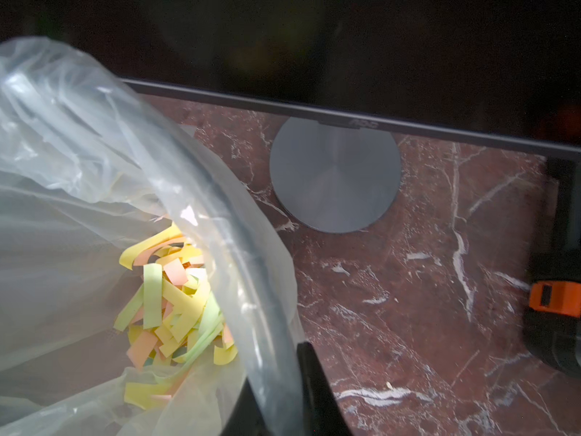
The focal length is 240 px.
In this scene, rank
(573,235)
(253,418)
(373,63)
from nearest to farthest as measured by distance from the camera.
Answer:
(253,418) < (373,63) < (573,235)

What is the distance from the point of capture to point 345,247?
0.36 metres

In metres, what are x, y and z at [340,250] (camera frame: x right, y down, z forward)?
(0.073, 0.044, 0.359)

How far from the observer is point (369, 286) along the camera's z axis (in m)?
0.35

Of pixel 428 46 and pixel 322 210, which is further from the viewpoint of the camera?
pixel 322 210

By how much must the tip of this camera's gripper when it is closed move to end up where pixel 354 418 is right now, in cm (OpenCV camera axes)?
(8.4, 18.9, 22.3)

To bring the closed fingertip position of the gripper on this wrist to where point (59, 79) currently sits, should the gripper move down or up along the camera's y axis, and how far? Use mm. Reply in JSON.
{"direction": "up", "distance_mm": 87}

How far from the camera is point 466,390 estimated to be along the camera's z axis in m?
0.33

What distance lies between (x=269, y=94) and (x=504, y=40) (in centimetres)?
13.9

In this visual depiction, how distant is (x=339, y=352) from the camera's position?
13.12 inches

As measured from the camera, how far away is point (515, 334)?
1.113ft

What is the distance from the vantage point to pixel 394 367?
0.33m

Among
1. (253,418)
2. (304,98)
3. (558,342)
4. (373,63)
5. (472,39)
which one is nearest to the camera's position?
(253,418)

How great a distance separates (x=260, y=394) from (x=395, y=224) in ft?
1.13

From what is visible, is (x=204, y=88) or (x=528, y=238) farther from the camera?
(x=528, y=238)

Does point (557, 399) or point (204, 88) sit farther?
point (557, 399)

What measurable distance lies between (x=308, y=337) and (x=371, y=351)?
0.282ft

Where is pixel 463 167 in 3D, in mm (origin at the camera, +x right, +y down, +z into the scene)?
(267, -73, 384)

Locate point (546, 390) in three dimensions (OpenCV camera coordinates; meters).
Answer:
(0.329, 0.207, 0.327)

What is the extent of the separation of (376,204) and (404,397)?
0.783ft

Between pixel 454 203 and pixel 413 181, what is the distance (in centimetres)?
6.6

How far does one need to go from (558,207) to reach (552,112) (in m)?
0.27

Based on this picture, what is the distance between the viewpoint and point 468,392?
0.33 m

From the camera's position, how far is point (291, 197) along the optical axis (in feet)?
1.19

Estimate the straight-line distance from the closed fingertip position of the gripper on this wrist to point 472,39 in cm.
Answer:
16.2

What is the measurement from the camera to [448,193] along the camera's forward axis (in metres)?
0.38

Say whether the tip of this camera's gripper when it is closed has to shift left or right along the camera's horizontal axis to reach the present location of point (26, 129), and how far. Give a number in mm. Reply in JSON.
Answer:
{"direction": "left", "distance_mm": 90}
